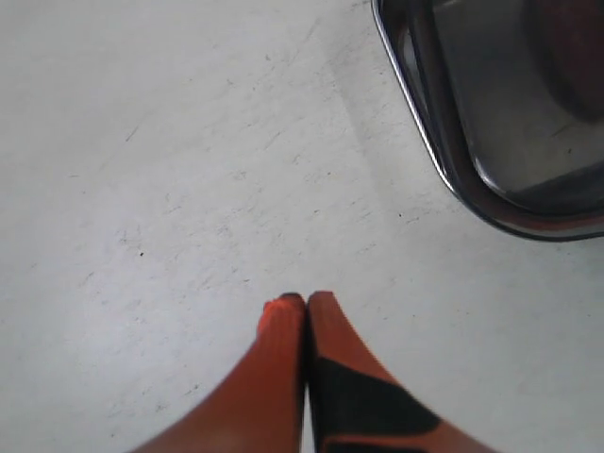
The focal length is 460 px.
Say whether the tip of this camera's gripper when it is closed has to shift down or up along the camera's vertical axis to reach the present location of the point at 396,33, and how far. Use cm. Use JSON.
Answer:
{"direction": "up", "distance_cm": 11.1}

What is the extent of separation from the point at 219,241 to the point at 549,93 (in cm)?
20.8

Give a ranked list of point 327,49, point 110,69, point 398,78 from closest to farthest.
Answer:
point 398,78 → point 327,49 → point 110,69

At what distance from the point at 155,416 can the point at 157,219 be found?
119 mm

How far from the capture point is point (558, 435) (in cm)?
24.3

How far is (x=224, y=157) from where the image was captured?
0.293m

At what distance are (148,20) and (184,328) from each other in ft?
0.669

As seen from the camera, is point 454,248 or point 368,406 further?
point 454,248

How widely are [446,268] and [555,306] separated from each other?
2.28 inches

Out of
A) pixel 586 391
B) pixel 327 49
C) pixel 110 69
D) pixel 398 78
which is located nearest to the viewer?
pixel 398 78

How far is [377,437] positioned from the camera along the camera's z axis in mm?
61

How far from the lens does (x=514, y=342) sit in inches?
9.91

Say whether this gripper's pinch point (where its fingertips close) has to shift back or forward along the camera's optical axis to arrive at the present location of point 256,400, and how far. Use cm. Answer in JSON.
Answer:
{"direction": "back", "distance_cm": 4.8}

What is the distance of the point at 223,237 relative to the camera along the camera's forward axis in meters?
0.287

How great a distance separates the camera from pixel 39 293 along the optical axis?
1.002 feet

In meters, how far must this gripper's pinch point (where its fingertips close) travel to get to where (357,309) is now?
0.154

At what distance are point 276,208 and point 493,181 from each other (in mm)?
125

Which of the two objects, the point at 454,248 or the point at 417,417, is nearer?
the point at 417,417

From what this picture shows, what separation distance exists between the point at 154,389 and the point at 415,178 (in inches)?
7.94

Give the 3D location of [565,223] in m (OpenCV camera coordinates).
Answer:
(0.105, 0.007, 0.186)

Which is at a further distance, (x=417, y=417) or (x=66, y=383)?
(x=66, y=383)

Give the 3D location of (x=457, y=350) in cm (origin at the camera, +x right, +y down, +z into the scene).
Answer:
(8.6, 8.0, 25.6)

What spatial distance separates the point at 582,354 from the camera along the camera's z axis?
245 millimetres

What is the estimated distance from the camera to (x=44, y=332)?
0.990 feet

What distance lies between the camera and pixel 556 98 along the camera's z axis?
0.260 meters

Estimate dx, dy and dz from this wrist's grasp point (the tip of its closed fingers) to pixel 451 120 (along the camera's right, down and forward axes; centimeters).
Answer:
(6.5, -6.9, 8.6)

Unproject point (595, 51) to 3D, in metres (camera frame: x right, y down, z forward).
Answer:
(0.155, -0.081, 0.247)
